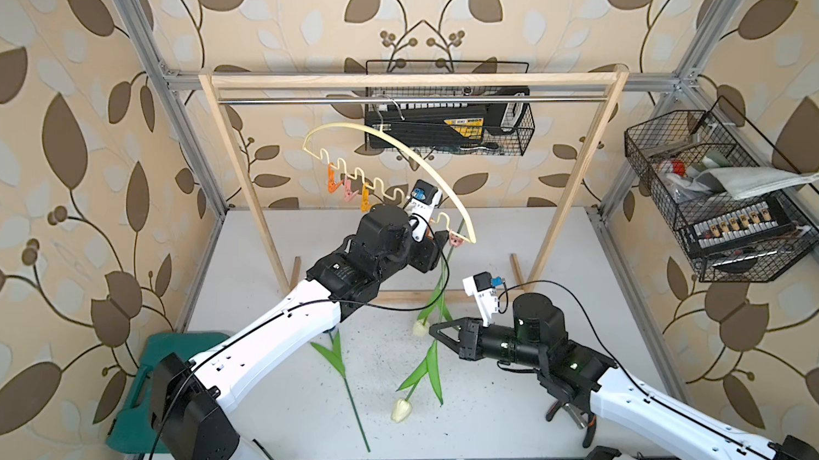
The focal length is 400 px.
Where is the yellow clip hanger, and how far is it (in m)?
(336, 169), 0.796 m
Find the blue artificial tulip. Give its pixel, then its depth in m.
(334, 353), 0.925 m
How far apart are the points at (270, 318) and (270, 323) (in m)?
0.008
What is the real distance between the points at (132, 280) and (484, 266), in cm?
84.5
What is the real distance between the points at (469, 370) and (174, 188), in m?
0.862
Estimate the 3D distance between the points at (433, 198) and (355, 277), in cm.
19.0
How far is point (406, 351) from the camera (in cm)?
94.3
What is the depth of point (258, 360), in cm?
45.2
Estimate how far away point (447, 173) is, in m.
1.146
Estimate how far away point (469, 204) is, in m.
1.236
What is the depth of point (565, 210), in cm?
76.6
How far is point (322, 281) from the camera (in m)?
0.538
